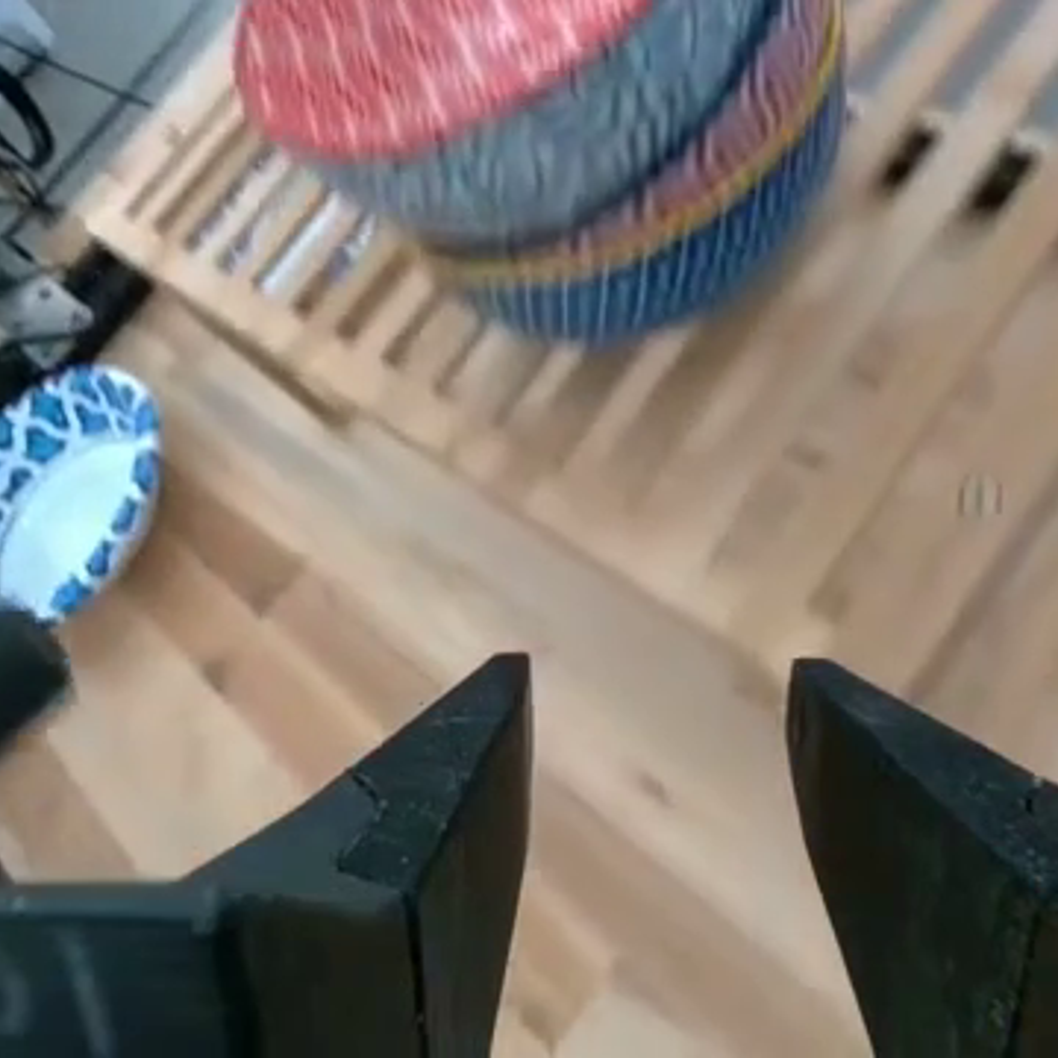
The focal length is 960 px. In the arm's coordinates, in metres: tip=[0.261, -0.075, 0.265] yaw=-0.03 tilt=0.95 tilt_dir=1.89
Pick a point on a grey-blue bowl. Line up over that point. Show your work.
Grey-blue bowl: pixel (542, 166)
Where the gripper would land: (955, 945)
Error right in the picture ≈ -0.024 m
Error up in the picture ≈ 0.114 m
Picture right, in the arm's axes = (cos(yaw), sin(yaw)) = (cos(-0.03), sin(-0.03)) = (1.000, -0.030)
Picture up, in the arm's axes = (-sin(yaw), cos(yaw)) = (0.030, 1.000)
Move = error right × picture right + error up × picture up = -0.024 × (1.000, -0.030) + 0.114 × (0.030, 1.000) = (-0.021, 0.115) m
Target = tip + move = (0.261, -0.075) + (-0.021, 0.115) = (0.240, 0.040) m
Distance to move = √((-0.021)² + 0.115²) = 0.117 m
Lined up already (within 0.02 m)? 0.117 ≥ 0.02, so no
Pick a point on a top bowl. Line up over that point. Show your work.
Top bowl: pixel (483, 116)
Where the gripper would land: (955, 945)
Error right in the picture ≈ -0.027 m
Error up in the picture ≈ 0.111 m
Picture right, in the arm's axes = (cos(yaw), sin(yaw)) = (cos(-0.03), sin(-0.03)) = (1.000, -0.030)
Picture up, in the arm's axes = (-sin(yaw), cos(yaw)) = (0.030, 1.000)
Move = error right × picture right + error up × picture up = -0.027 × (1.000, -0.030) + 0.111 × (0.030, 1.000) = (-0.024, 0.112) m
Target = tip + move = (0.261, -0.075) + (-0.024, 0.112) = (0.237, 0.037) m
Distance to move = √((-0.024)² + 0.112²) = 0.115 m
Lined up already (within 0.02 m)? 0.115 ≥ 0.02, so no
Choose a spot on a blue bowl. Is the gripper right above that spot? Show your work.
Blue bowl: pixel (601, 307)
Where the gripper would land: (955, 945)
Error right in the picture ≈ -0.033 m
Error up in the picture ≈ 0.121 m
Picture right, in the arm's axes = (cos(yaw), sin(yaw)) = (cos(-0.03), sin(-0.03)) = (1.000, -0.030)
Picture up, in the arm's axes = (-sin(yaw), cos(yaw)) = (0.030, 1.000)
Move = error right × picture right + error up × picture up = -0.033 × (1.000, -0.030) + 0.121 × (0.030, 1.000) = (-0.029, 0.122) m
Target = tip + move = (0.261, -0.075) + (-0.029, 0.122) = (0.232, 0.047) m
Distance to move = √((-0.029)² + 0.122²) = 0.125 m
Lined up (within 0.02 m)? 0.125 ≥ 0.02, so no
